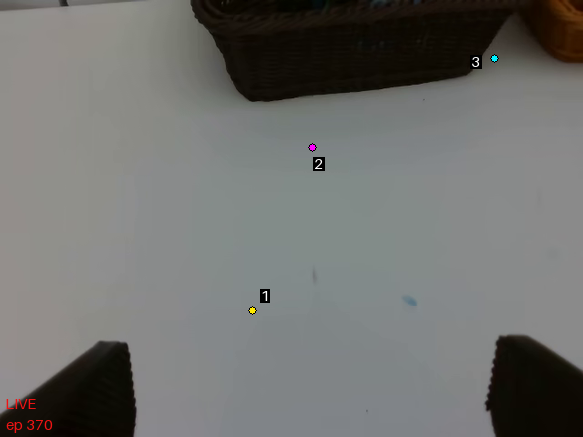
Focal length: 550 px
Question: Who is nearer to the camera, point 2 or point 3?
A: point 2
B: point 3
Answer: A

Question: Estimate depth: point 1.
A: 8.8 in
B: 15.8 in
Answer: B

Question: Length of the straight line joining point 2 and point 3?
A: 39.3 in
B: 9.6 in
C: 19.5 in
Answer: B

